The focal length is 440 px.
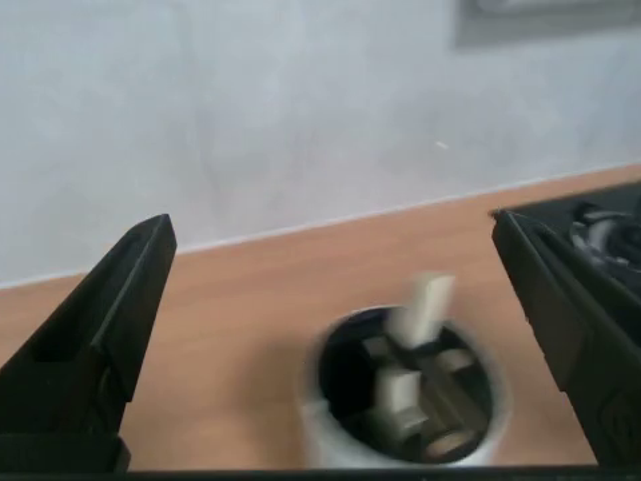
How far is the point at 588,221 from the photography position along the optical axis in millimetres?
846

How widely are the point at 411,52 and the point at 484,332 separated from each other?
460 millimetres

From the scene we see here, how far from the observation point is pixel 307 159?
2.542 feet

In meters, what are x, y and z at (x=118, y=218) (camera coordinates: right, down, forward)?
(-0.343, -0.037, 0.723)

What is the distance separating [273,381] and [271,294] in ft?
0.546

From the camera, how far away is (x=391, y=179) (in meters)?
0.861

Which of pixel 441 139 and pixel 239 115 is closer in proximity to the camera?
pixel 239 115

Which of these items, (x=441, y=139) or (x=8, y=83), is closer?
(x=8, y=83)

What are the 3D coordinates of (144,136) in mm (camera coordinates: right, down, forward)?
(-272, -160, 663)

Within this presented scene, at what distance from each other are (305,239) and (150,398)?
393 millimetres

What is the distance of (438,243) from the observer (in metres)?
0.817

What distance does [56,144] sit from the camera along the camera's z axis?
62.7cm

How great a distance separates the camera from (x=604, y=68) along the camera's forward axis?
2.884 ft

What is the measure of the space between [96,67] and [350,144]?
418 mm

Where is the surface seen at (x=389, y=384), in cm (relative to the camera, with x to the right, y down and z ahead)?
(5.1, 10.7, 32.3)

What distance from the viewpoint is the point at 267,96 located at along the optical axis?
68.9cm

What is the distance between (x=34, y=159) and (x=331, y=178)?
48.3 centimetres

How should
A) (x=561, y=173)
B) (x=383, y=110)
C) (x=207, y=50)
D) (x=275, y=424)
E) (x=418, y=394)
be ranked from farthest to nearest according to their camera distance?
(x=561, y=173) > (x=383, y=110) > (x=207, y=50) > (x=275, y=424) > (x=418, y=394)

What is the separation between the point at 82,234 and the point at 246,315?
324 mm

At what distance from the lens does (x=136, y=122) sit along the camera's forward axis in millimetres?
646

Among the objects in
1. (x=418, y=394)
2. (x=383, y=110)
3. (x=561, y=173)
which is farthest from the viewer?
(x=561, y=173)

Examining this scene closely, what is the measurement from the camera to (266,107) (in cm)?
69.8
